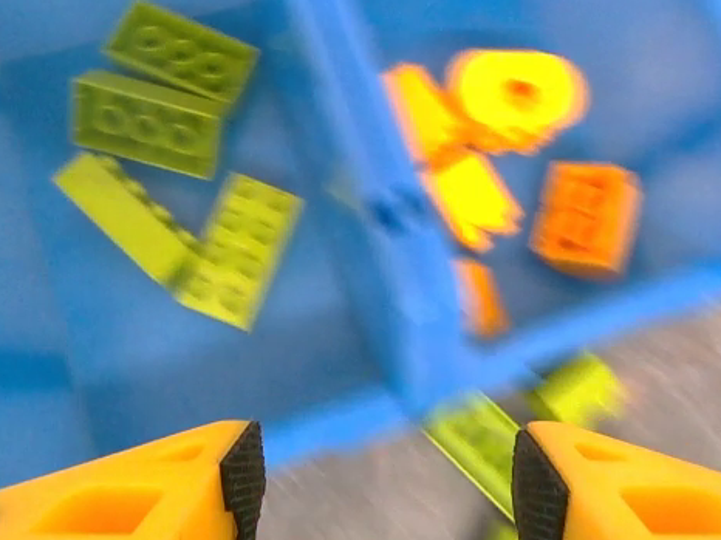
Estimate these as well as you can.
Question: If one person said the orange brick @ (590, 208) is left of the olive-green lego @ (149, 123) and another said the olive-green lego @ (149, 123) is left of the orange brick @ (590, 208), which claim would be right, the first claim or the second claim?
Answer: The second claim

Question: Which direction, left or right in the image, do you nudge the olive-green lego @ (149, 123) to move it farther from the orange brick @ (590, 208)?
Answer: Left

